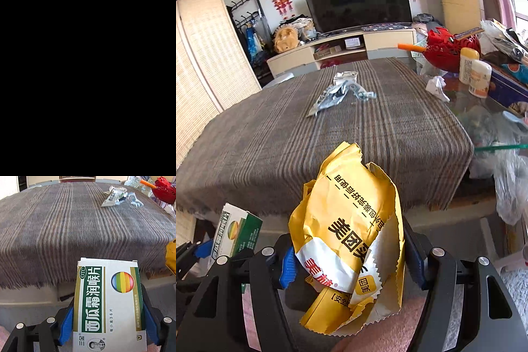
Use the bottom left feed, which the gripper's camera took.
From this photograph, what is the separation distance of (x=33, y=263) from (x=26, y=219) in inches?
5.08

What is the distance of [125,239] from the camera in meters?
0.21

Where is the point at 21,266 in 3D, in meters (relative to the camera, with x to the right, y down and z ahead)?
(-0.148, 0.003, 0.217)

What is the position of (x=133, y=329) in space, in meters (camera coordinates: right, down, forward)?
(0.036, 0.055, 0.078)

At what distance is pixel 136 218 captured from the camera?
25.7 centimetres

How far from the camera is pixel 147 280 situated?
1.747 feet

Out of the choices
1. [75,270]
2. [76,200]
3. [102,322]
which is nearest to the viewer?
[102,322]

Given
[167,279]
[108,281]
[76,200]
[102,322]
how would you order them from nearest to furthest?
[102,322]
[108,281]
[76,200]
[167,279]

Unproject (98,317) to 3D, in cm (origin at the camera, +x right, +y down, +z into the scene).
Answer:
(0.8, 4.5, 8.8)

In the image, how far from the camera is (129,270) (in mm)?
110

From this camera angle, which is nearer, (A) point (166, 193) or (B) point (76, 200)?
(B) point (76, 200)

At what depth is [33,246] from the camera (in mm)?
192

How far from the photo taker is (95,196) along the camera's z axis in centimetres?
34.7

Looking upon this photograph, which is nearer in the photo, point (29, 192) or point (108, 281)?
point (108, 281)

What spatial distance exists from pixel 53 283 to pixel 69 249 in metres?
0.13

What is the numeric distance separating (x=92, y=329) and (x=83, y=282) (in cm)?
4.5

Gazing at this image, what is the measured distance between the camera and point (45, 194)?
37.8cm

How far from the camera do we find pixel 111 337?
0.252 feet

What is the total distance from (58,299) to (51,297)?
41 mm

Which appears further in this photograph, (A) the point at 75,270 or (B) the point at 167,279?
(B) the point at 167,279

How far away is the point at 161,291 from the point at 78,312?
61.9 centimetres

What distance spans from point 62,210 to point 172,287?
0.71m

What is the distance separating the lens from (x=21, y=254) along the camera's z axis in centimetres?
19.6
